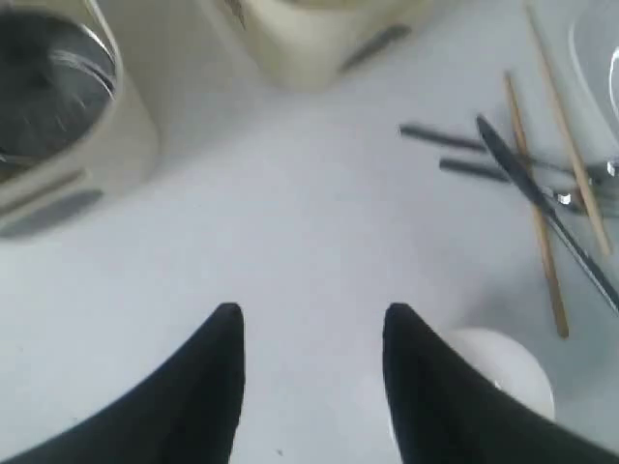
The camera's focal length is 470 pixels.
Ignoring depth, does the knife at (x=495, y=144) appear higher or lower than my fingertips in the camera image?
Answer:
higher
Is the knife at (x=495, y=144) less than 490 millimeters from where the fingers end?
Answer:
yes
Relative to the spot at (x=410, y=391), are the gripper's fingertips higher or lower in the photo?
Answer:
higher
